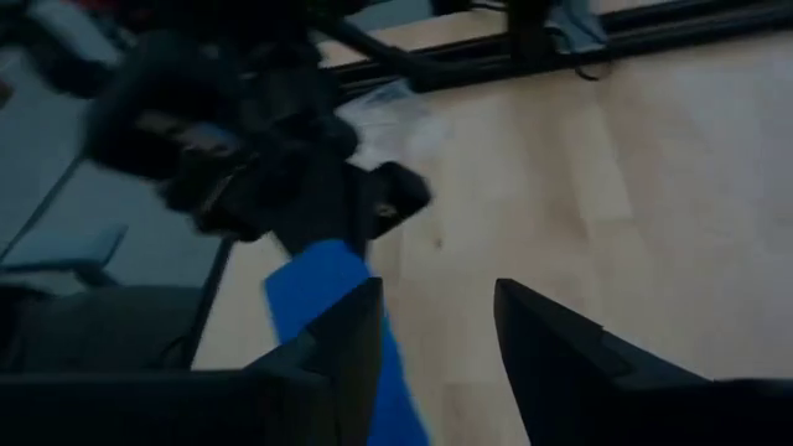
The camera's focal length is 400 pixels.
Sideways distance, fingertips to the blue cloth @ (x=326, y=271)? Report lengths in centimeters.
left by 4.3 cm
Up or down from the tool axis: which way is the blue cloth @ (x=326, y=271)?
down
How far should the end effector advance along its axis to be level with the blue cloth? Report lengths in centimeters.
6.4 cm
